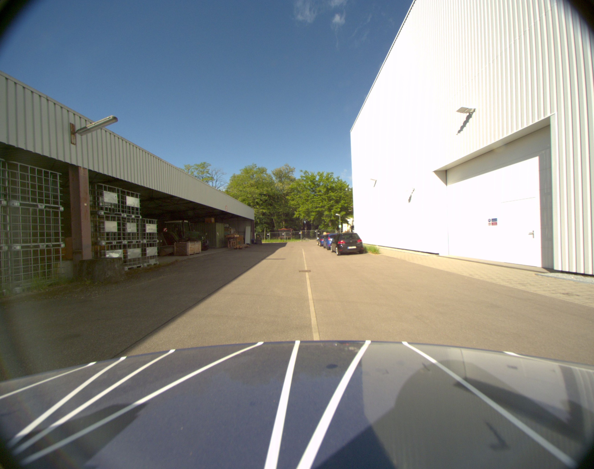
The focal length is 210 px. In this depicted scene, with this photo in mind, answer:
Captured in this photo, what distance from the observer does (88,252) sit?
7.22m

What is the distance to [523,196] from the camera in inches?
278

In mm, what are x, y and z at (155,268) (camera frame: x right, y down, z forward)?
(-7014, 1565, 10283)

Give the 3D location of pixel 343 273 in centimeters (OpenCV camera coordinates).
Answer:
(186, 151, 859)

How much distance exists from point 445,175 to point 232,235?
22.2 m

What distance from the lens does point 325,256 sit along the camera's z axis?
14.7 metres

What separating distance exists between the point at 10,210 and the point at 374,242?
2062 centimetres

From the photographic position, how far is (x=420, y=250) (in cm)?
1215

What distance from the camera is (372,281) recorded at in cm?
703

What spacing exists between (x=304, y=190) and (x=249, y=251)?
93.2 ft

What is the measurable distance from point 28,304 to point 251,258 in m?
9.56

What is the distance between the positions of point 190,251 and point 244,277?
9467 millimetres

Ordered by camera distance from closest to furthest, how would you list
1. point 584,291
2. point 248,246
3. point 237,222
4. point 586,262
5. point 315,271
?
point 584,291 < point 586,262 < point 315,271 < point 248,246 < point 237,222

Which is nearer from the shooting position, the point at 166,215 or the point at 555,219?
the point at 555,219

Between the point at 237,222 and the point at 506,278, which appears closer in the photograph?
the point at 506,278

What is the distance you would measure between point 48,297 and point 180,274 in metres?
3.62

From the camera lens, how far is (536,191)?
21.8 ft

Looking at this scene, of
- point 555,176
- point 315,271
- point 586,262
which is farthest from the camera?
point 315,271

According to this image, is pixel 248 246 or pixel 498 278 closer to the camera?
pixel 498 278

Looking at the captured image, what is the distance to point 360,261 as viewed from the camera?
11.5 m

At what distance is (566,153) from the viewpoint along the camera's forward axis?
5355 millimetres

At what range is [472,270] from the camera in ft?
24.6

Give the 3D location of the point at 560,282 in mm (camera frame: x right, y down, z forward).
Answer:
(6795, 1172, 5397)
